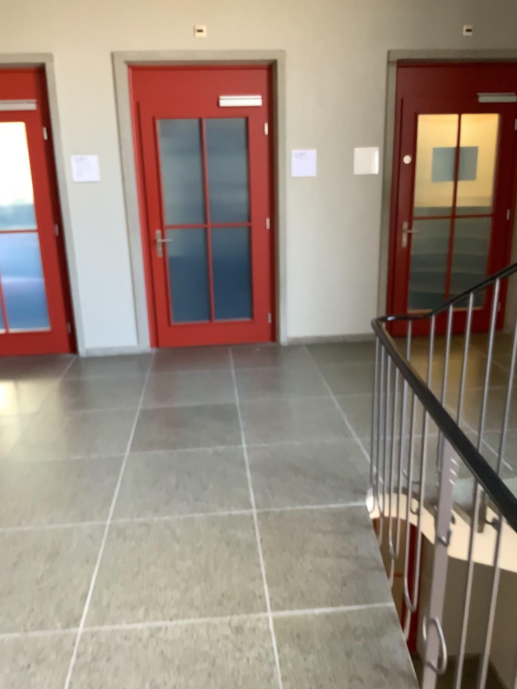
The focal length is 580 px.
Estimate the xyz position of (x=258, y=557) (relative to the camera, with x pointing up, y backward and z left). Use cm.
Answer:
(-93, -246, 0)

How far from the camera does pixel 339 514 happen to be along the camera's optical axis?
2.76 metres

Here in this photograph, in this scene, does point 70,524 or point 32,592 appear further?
point 70,524

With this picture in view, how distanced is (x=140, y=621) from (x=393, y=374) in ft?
4.36

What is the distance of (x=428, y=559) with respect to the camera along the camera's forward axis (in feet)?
5.76

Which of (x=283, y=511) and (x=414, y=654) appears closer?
(x=414, y=654)

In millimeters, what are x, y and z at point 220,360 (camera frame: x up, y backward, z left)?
(-202, -4973, 312)

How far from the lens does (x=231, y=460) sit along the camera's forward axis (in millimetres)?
3283

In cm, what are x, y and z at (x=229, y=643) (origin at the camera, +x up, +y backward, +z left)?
(-107, -203, 10)

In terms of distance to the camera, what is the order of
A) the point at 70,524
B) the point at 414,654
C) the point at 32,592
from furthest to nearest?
1. the point at 70,524
2. the point at 32,592
3. the point at 414,654

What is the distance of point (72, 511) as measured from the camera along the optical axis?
2.81 meters

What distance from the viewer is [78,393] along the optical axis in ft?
14.1

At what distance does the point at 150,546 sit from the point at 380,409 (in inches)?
45.6

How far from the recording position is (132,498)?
2.91m

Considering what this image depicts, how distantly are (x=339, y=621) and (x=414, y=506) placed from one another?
51 centimetres

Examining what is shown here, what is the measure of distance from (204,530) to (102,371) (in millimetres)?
2432

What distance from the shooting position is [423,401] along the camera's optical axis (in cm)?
179

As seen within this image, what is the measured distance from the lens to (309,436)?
357cm

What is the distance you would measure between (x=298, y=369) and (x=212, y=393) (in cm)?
81

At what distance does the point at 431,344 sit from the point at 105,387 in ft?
7.99

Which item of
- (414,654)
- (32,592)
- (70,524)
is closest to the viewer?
(414,654)

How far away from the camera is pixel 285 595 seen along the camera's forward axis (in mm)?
2242
